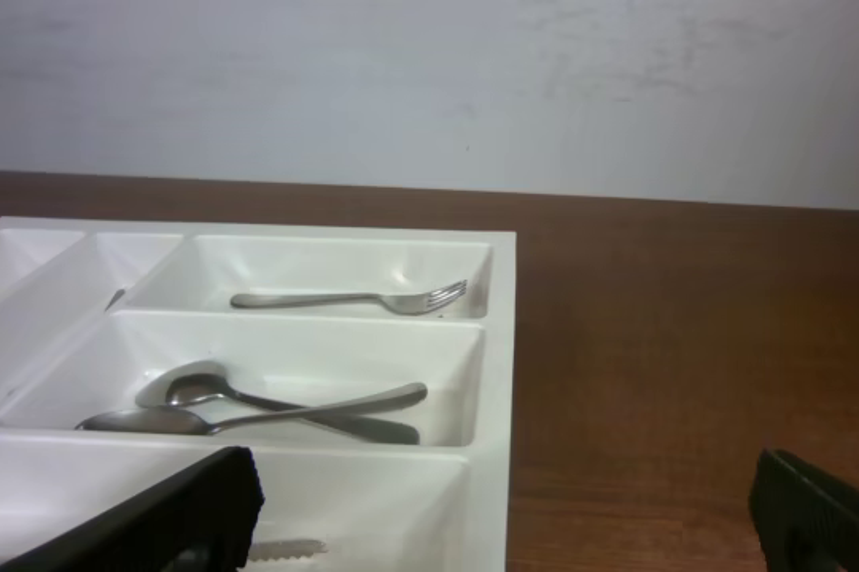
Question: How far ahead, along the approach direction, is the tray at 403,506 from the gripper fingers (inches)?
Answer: I'd say 4.4 inches.

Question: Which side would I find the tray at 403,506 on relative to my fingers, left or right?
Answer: I'd say left.

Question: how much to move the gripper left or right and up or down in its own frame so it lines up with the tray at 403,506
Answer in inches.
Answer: You'd move 1.9 inches to the left and 5.2 inches down.

